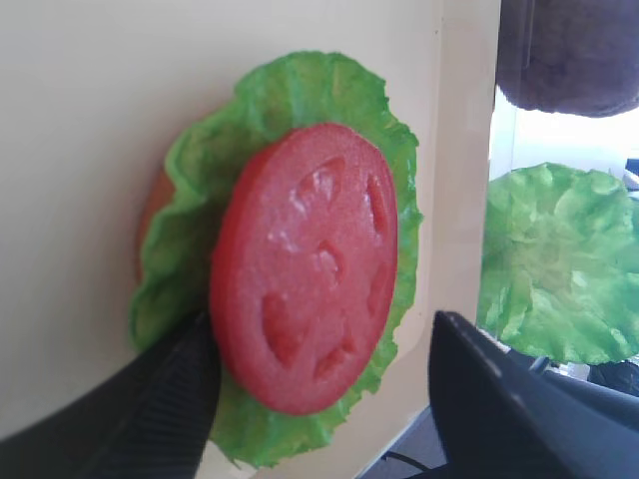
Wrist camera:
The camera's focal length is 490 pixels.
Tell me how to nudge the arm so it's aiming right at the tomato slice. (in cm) Left: 0.5 cm, up: 2.0 cm.
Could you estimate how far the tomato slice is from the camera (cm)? 11.5 cm.
